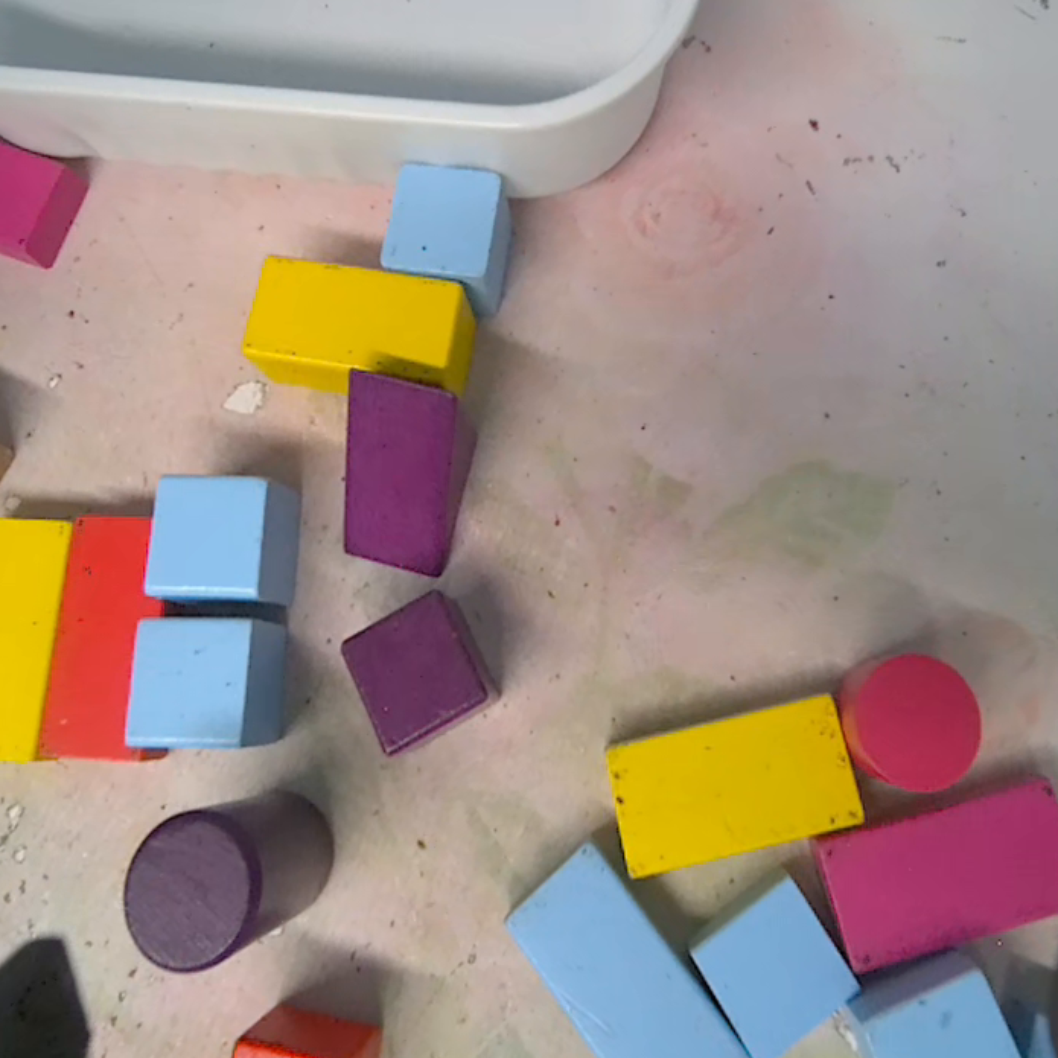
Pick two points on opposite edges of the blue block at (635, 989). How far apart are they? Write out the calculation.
Real size ≈ 2.9 cm
Edge pixels: (579, 1030), (679, 958)
Size in the image = √((679 − 579)² + (1030 − 958)²) = 123 px
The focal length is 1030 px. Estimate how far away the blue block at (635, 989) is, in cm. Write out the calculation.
Distance = focal length × real size ÷ size in the image = 1030 × 2.9 ÷ 123 = 24.3 cm
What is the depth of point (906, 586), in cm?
28.3
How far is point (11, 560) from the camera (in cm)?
28.4
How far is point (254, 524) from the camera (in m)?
0.27
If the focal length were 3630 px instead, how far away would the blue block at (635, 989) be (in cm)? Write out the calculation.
Distance = focal length × real size ÷ size in the image = 3630 × 2.9 ÷ 123 = 85.6 cm
